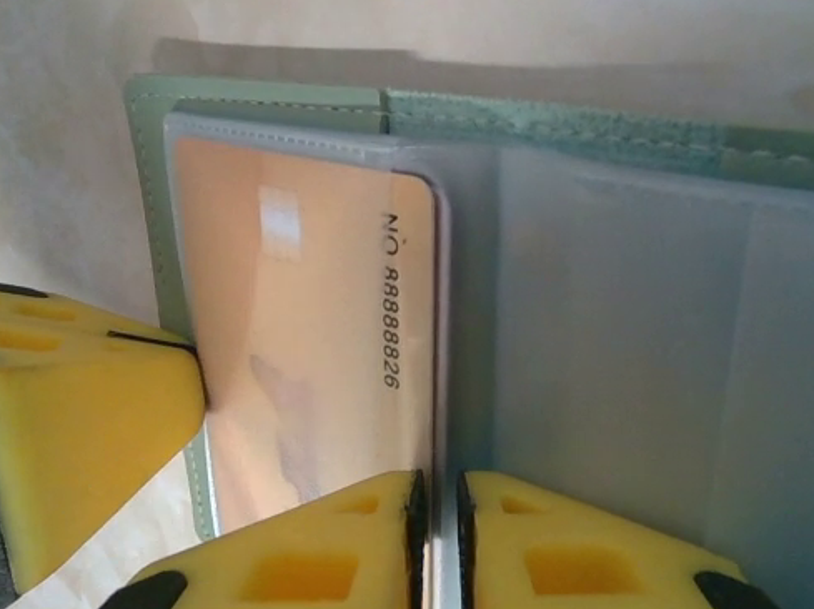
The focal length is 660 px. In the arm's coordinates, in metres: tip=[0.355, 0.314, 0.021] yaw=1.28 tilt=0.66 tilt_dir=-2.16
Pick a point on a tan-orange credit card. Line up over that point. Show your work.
Tan-orange credit card: pixel (310, 255)
Spot straight below the gripper: (442, 502)
Offset right in the image ≈ -0.020 m
Offset up in the image ≈ 0.034 m
Image right, in the arm's axes = (cos(yaw), sin(yaw)) = (cos(1.28), sin(1.28)) = (0.287, 0.958)
Image up, in the arm's axes = (-sin(yaw), cos(yaw)) = (-0.958, 0.287)
Move = offset right × image right + offset up × image up = -0.020 × (0.287, 0.958) + 0.034 × (-0.958, 0.287) = (-0.038, -0.009) m
New position = tip + move = (0.355, 0.314) + (-0.038, -0.009) = (0.317, 0.305) m
Length of the move = √((-0.038)² + (-0.009)²) = 0.039 m
Lined up already (within 0.02 m)? 0.039 ≥ 0.02, so no
